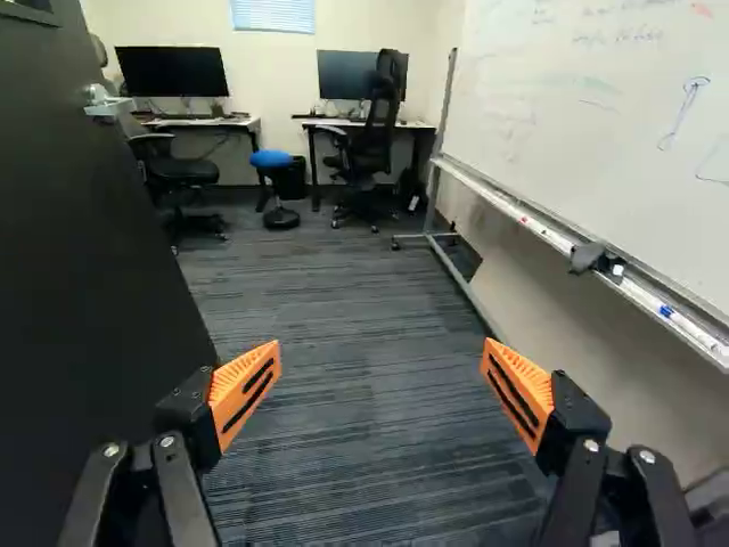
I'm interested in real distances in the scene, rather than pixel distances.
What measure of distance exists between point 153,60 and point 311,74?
4.254ft

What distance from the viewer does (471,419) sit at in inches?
41.94

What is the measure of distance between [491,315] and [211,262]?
187.4 centimetres

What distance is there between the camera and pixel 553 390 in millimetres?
131

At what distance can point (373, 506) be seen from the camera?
32.85 inches

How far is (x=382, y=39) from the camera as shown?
2.508 m

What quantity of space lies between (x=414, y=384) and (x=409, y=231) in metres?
1.575

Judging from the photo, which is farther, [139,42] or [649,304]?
[139,42]

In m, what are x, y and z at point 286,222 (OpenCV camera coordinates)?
(-0.765, -0.542, 2.356)

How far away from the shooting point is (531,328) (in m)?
1.220

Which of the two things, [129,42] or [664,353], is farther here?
[129,42]

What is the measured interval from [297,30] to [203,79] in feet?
3.090

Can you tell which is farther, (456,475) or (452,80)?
(452,80)

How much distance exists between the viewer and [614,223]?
0.727 m

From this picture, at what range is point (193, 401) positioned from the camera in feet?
0.393

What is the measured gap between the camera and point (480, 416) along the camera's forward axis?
3.534 feet

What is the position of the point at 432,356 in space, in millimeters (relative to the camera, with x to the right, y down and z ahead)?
(280, 345, 1319)

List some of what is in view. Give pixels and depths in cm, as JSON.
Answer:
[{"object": "whiteboard", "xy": [571, 125], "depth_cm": 83.6}, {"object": "door", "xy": [92, 285], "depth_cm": 46.8}]
